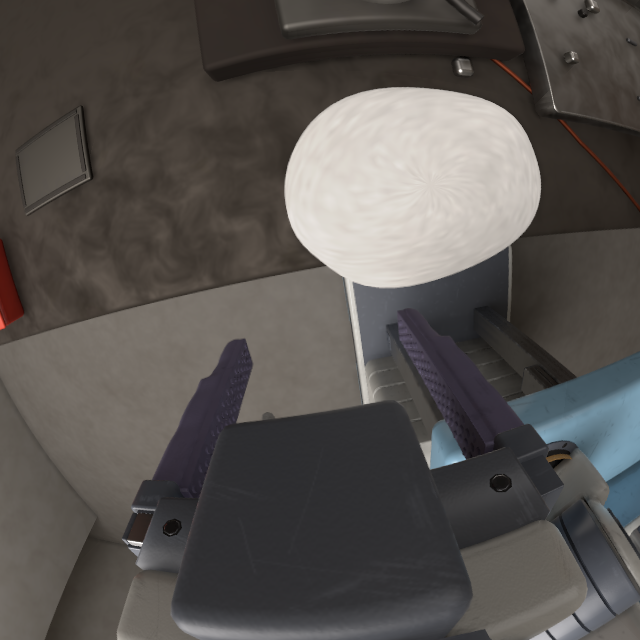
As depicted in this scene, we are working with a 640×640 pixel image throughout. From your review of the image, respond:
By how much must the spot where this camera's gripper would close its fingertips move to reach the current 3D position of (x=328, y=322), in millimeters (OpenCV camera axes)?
(30, 0, 1021)

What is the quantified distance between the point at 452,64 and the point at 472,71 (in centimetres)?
2.7

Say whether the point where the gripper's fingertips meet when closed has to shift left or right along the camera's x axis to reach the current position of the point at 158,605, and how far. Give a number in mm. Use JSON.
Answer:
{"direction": "left", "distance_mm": 30}

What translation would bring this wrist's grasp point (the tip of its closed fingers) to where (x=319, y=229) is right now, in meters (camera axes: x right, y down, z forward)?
(-0.002, -0.117, 0.198)

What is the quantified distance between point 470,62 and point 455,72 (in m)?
0.027

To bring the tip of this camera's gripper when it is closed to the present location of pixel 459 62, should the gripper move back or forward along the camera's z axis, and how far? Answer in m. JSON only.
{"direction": "forward", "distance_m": 0.110}

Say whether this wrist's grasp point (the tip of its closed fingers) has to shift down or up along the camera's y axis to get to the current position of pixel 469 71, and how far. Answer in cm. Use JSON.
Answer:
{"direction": "up", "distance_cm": 32.2}

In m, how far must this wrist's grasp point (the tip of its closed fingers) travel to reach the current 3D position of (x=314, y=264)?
0.244

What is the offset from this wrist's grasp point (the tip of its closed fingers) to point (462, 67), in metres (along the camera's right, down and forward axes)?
(0.176, -0.324, 0.112)

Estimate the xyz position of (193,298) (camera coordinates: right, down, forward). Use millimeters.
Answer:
(-477, -81, 1135)

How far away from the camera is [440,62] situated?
294 millimetres

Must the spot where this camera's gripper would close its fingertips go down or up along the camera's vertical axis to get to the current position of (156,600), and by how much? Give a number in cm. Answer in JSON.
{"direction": "down", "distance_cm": 4.0}

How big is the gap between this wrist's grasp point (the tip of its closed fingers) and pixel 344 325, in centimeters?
103.2

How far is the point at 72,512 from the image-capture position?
1.540 m

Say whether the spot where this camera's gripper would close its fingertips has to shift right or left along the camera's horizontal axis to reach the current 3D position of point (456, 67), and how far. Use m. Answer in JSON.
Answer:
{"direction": "right", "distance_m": 0.169}

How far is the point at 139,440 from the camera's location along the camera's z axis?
1.418 meters

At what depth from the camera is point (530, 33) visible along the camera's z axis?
23.1 cm

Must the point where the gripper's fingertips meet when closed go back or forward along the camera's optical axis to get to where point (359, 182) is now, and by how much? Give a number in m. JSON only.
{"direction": "forward", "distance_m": 0.176}

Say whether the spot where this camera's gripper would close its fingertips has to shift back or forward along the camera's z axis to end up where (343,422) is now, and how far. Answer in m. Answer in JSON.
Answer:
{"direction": "back", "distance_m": 0.123}

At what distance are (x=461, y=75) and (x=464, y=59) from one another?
2.4 centimetres
